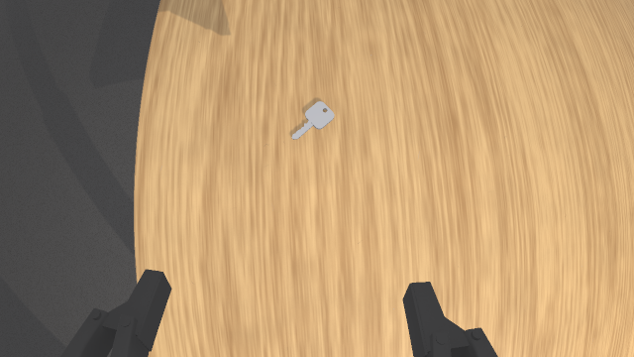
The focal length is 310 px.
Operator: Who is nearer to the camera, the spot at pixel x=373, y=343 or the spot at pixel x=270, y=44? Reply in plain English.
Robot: Between the spot at pixel x=270, y=44 and the spot at pixel x=373, y=343, the nearer to the camera turns out to be the spot at pixel x=373, y=343.
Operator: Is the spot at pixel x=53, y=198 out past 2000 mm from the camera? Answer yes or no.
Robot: no
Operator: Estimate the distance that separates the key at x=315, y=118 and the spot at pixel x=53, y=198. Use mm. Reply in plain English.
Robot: As the crow flies, the key at x=315, y=118 to the spot at pixel x=53, y=198 is 1206 mm.
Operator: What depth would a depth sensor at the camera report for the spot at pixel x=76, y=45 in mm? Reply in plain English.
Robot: The camera depth at the spot at pixel x=76, y=45 is 1006 mm.
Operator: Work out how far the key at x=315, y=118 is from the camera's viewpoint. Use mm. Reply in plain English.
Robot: The estimated depth of the key at x=315, y=118 from the camera is 260 mm.
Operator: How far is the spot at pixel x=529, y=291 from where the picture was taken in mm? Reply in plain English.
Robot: The photo places the spot at pixel x=529, y=291 at a depth of 241 mm.
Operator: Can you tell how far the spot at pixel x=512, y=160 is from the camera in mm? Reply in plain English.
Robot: The camera depth at the spot at pixel x=512, y=160 is 261 mm.
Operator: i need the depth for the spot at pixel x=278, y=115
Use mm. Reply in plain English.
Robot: Judging by eye, the spot at pixel x=278, y=115 is 263 mm from the camera.
